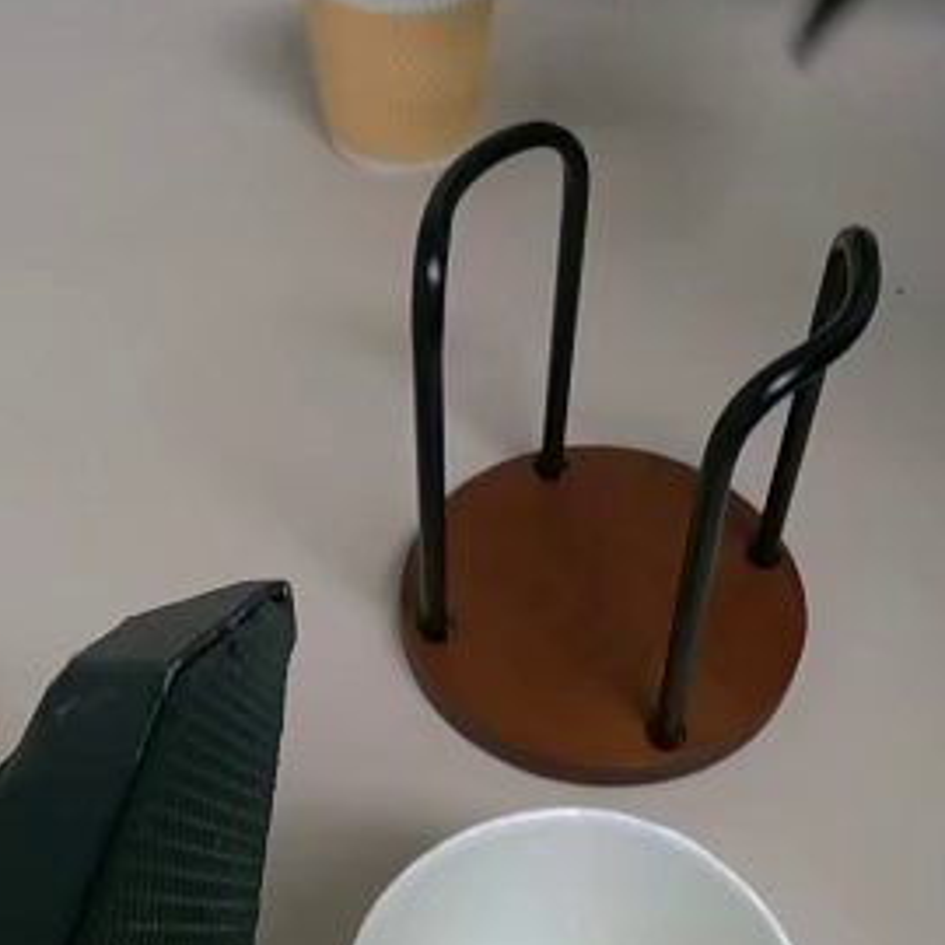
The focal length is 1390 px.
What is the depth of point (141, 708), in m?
0.074
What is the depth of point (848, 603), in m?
0.363
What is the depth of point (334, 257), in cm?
44.5
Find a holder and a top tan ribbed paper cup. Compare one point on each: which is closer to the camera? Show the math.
Holder: at (544, 579), depth ≈ 35.2 cm
Top tan ribbed paper cup: at (379, 43), depth ≈ 44.0 cm
Comparison: 35.2 < 44.0
Closer: holder
